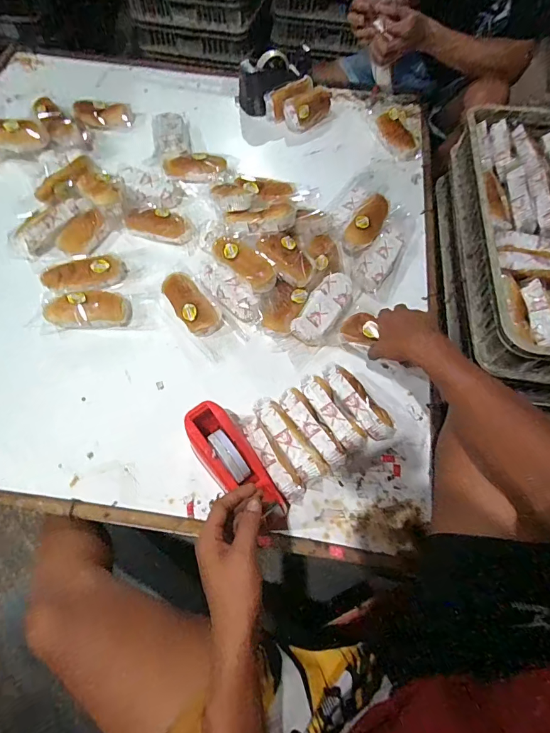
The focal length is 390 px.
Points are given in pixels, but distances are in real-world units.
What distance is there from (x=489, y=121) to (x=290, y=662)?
1052 millimetres

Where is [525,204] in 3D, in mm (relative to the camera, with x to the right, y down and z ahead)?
(488, -315, 757)

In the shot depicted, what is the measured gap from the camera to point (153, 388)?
70.7 cm

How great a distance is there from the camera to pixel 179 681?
0.470 m

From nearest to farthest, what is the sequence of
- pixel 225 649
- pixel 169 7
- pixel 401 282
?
pixel 225 649 < pixel 401 282 < pixel 169 7

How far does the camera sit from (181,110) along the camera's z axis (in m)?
1.080

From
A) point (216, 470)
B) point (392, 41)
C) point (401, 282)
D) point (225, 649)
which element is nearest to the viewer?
point (225, 649)

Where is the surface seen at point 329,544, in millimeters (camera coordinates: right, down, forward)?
(84, 275, 599)

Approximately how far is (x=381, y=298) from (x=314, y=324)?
173 mm

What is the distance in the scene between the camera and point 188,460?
663 millimetres

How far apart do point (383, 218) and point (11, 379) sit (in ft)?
2.600

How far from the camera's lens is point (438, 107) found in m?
1.123

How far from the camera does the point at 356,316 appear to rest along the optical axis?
0.673 metres

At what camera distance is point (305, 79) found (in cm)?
105.4

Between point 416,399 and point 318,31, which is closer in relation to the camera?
point 416,399

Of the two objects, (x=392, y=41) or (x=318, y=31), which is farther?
(x=318, y=31)

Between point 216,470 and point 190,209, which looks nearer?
point 216,470

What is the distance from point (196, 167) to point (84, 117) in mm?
370

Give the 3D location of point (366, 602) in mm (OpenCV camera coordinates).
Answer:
(149, 384, 631)

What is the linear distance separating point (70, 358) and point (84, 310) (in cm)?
9.3

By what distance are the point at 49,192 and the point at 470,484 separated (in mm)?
974

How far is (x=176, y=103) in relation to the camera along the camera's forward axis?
109.0 cm

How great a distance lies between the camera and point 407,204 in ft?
2.880
